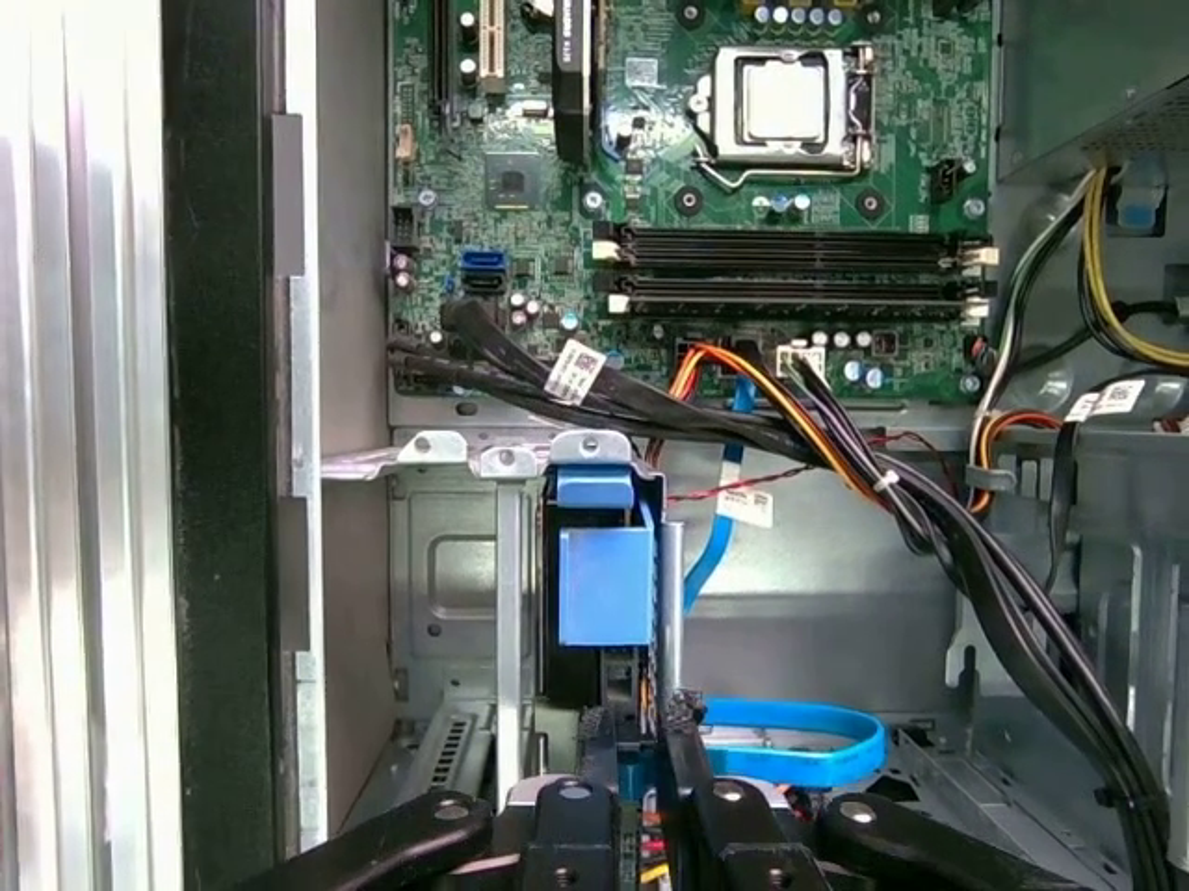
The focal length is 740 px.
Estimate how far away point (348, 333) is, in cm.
24.5
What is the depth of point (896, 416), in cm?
31.0
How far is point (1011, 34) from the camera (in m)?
0.299
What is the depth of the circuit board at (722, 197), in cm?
30.0
